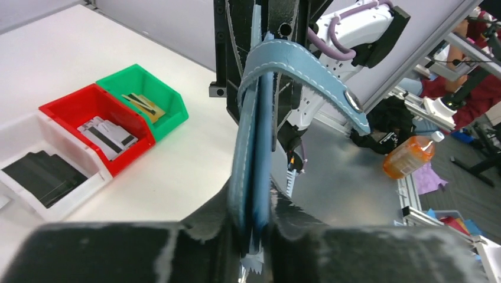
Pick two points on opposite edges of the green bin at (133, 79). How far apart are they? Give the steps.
Actual size ≈ 18.3 cm
Opposite edges: (120, 71), (177, 126)
Size in the image = √((177 - 120)² + (126 - 71)²) = 79 px
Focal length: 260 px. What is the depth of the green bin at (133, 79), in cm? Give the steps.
Distance from the camera = focal length × actual size / size in the image = 260 × 18.3 / 79 = 60.2 cm
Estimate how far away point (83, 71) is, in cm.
66.1
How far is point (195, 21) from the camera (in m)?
0.85
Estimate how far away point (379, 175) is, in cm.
86.4
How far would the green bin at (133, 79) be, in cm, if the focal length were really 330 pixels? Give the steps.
Distance from the camera = focal length × actual size / size in the image = 330 × 18.3 / 79 = 76.4 cm
